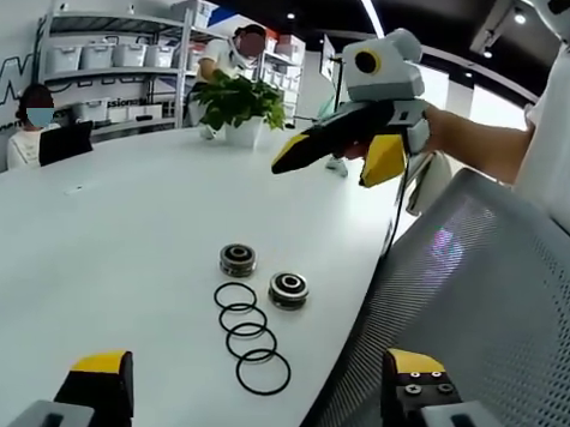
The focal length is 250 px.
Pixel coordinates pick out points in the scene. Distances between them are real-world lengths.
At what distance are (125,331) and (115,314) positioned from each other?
2.5cm

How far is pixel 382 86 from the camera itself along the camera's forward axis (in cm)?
21.3

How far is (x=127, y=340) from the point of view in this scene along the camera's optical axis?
167 mm

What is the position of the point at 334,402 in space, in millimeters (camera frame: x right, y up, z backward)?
(44, -152, -162)

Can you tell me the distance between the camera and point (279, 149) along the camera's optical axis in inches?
39.49

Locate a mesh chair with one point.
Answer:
(463,308)

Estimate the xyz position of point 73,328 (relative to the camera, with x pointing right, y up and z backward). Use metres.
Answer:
(-0.195, -0.101, -0.155)

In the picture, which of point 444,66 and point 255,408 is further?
point 444,66

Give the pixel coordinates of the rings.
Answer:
(250, 341)

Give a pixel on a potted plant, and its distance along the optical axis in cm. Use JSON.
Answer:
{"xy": [237, 104], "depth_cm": 85.2}

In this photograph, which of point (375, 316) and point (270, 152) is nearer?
point (375, 316)

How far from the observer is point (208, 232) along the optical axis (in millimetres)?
352

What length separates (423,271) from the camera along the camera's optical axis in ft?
0.84

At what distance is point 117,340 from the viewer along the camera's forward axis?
16.3cm

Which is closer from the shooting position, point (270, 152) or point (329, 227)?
point (329, 227)

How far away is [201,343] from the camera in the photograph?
0.609 ft

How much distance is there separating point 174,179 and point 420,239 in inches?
19.67

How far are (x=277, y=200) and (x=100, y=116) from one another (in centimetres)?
227.4

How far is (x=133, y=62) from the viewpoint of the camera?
5.575 ft

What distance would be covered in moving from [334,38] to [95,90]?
16.878 feet
